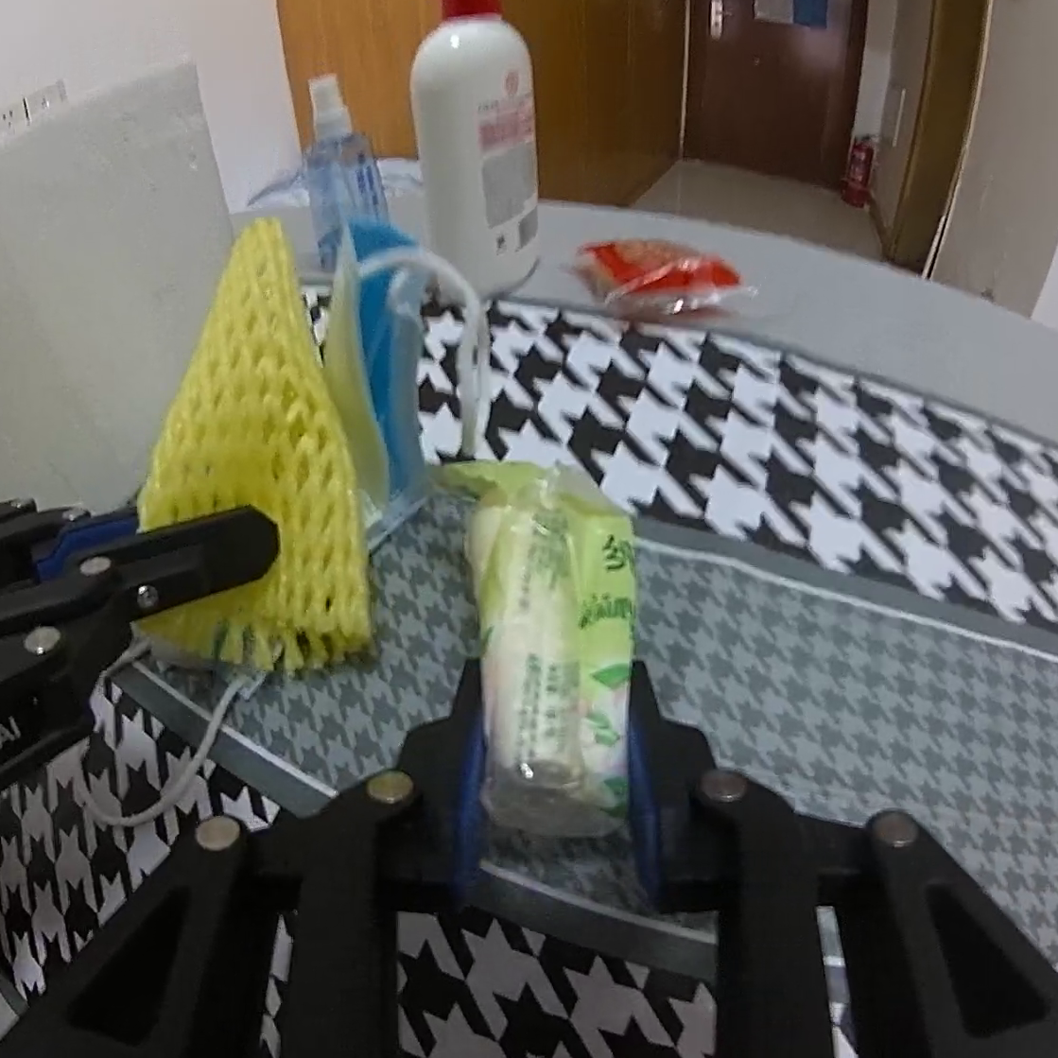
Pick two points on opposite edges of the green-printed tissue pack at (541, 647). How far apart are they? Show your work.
True size: about 2.9 cm
Edge pixels: (481, 655), (632, 636)
Apparent size = sqrt((632 - 481)^2 + (655 - 636)^2) = 152 px
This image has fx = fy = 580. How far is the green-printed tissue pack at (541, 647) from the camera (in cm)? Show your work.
Distance from the camera = focal length * true size / apparent size = 580 * 2.9 / 152 = 11.1 cm
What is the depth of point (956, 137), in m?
1.530
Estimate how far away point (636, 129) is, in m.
2.161
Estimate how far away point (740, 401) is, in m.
0.222
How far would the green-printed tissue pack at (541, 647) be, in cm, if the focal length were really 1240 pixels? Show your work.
Distance from the camera = focal length * true size / apparent size = 1240 * 2.9 / 152 = 23.7 cm
